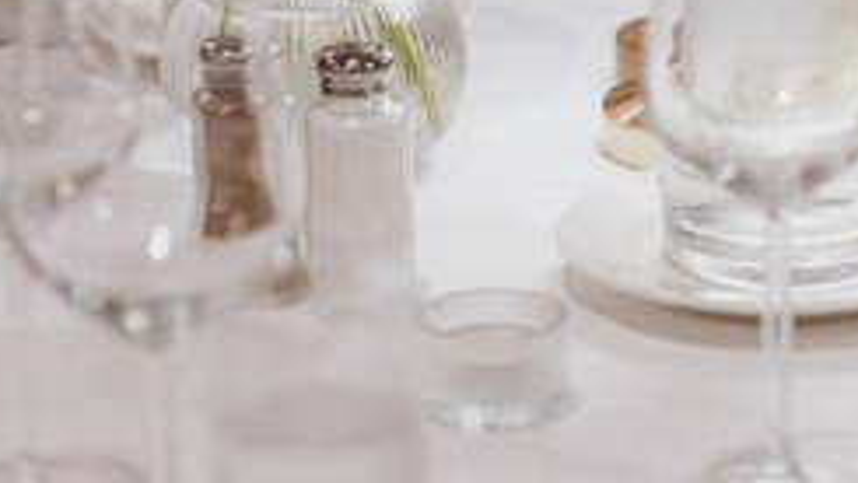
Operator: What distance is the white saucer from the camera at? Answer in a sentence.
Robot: The camera sees the white saucer at a depth of 1.66 m.
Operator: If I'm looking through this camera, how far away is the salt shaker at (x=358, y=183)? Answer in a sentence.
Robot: The camera is separated from the salt shaker at (x=358, y=183) by 1.62 m.
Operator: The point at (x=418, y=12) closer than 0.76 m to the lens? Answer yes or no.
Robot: No
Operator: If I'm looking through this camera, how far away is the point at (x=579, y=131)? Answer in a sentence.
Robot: The range from the camera to the point at (x=579, y=131) is 1.83 m.
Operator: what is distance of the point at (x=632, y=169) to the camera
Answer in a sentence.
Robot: The scene depth at the point at (x=632, y=169) is 1.79 m.
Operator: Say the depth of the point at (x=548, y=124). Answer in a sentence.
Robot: The camera is separated from the point at (x=548, y=124) by 1.83 m.
